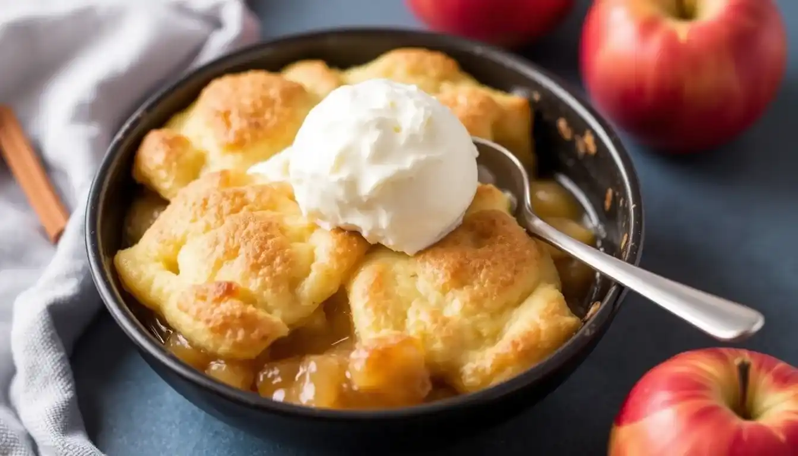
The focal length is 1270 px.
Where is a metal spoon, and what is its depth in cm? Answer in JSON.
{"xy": [612, 266], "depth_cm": 42.9}
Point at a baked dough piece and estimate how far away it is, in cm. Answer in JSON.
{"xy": [236, 263], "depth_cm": 43.5}
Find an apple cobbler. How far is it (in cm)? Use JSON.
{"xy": [338, 280], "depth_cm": 43.8}
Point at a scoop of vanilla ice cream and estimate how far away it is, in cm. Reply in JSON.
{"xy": [384, 165], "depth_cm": 43.2}
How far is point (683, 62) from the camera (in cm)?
52.5
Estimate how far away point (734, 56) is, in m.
0.53
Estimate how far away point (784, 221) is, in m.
0.53
